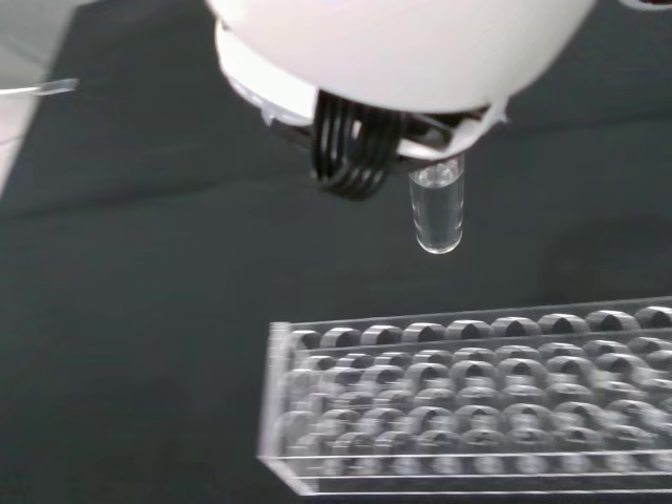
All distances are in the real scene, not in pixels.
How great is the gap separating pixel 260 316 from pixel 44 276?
20.6 cm

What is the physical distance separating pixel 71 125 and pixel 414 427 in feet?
1.555

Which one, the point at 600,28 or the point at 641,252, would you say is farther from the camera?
the point at 600,28

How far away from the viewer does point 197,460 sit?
1.381ft

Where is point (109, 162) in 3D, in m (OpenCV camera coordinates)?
(-0.216, -0.086, 0.610)

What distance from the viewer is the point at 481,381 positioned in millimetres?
400

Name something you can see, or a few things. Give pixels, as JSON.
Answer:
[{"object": "tube", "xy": [438, 215]}]

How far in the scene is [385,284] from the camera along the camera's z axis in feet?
1.514

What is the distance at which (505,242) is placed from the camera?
0.458 meters

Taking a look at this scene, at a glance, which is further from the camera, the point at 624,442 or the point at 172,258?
the point at 172,258

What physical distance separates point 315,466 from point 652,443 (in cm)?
19.1

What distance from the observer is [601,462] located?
0.360 meters

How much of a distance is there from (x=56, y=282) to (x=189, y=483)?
224mm

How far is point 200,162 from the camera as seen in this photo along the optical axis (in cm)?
58.0

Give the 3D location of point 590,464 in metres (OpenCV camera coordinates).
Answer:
(0.140, 0.118, 0.361)

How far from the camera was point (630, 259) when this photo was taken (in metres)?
0.428

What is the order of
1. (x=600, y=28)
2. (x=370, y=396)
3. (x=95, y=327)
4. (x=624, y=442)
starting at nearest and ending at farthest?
(x=624, y=442) < (x=370, y=396) < (x=95, y=327) < (x=600, y=28)

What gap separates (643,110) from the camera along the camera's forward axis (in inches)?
19.48
